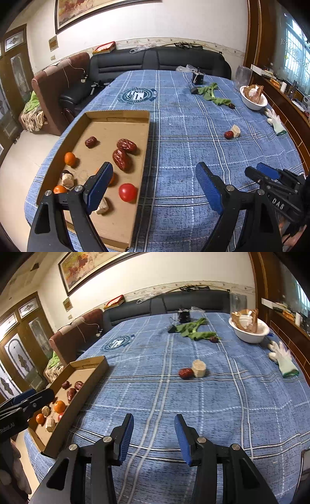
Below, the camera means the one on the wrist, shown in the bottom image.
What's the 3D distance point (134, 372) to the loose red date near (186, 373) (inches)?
4.9 inches
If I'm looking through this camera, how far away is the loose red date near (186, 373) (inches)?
8.9 inches
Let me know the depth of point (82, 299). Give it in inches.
57.2 inches
